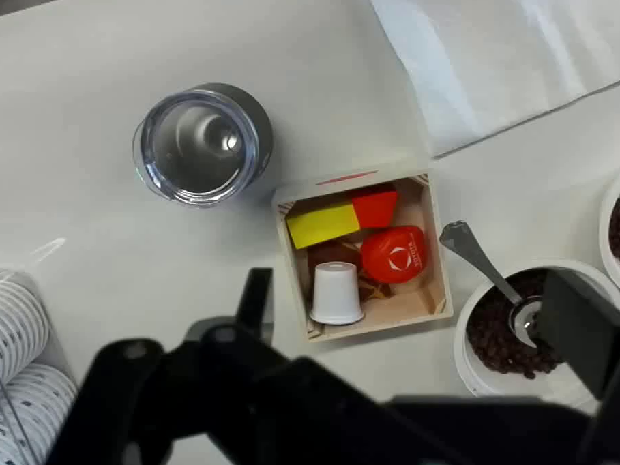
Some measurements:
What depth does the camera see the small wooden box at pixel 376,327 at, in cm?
43.6
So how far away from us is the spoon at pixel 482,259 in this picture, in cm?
39.7
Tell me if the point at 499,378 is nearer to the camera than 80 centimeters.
Yes.
